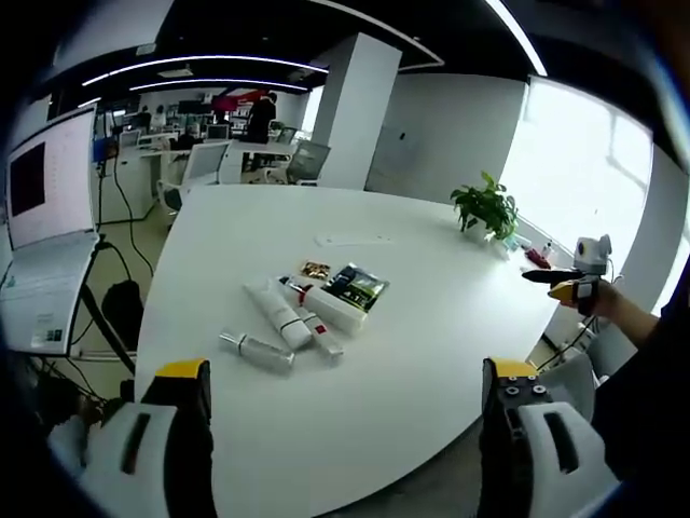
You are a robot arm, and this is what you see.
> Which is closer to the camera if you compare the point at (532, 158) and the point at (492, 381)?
point at (492, 381)
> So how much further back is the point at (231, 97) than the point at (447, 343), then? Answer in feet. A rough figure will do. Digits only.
10
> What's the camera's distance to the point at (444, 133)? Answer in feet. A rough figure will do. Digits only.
9
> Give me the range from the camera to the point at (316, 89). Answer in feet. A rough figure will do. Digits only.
17
